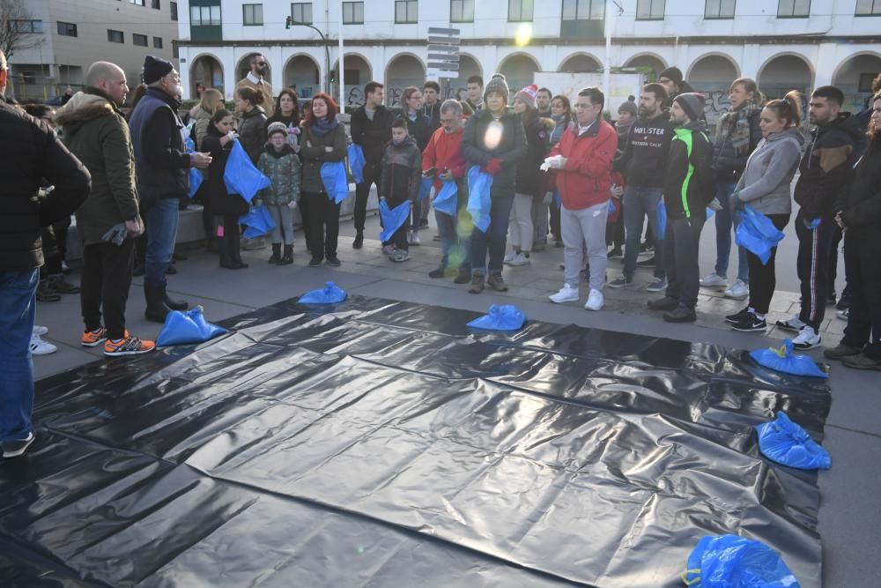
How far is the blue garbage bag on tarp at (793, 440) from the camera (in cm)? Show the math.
Edge pixels: (768, 420), (826, 469)
Actual span ≈ 38.0 cm
Span in pixels = √((826 - 768)² + (469 - 420)²) = 76 px
Focal length ≈ 700 px
Depth = focal length · actual span / span in pixels = 700 · 38.0 / 76 = 350.0 cm
